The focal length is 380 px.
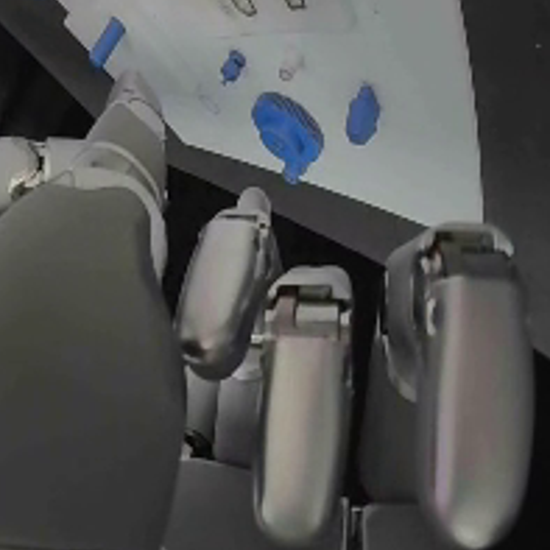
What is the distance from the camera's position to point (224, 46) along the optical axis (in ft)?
0.815

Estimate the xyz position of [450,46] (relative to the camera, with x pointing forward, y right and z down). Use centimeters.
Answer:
(15.4, 8.4, -7.7)

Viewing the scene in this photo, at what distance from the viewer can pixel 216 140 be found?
1.333 ft

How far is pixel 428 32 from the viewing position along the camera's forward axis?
155mm

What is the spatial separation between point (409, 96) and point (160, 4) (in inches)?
7.05

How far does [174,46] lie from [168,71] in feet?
0.132

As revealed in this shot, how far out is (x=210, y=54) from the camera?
0.266 metres

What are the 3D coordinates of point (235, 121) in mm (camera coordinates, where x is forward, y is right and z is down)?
(342, -33, -114)

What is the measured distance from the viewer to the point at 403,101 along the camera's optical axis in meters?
0.201

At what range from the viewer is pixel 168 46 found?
0.922 feet

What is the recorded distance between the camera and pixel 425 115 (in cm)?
19.9

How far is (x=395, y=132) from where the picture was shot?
0.228m

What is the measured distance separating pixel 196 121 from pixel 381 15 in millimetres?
269

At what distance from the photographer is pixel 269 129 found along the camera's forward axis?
276mm

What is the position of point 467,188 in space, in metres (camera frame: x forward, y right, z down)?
(0.226, 0.122, -0.039)

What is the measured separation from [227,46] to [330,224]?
0.201 m

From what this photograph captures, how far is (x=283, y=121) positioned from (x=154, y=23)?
0.121 meters
